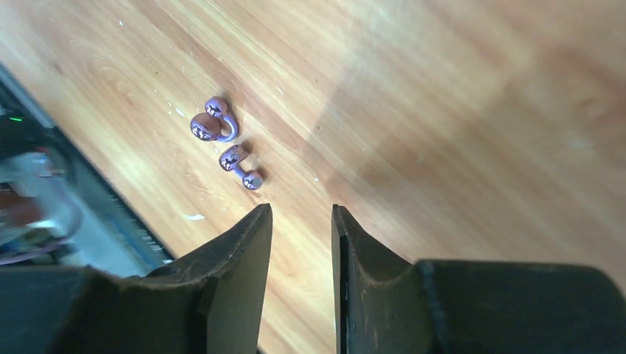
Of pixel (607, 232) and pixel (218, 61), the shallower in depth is pixel (607, 232).
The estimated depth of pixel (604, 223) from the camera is 102 mm.
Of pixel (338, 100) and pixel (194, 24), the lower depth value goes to pixel (338, 100).
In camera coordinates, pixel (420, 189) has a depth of 137 mm.
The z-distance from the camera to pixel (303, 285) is 232 mm.
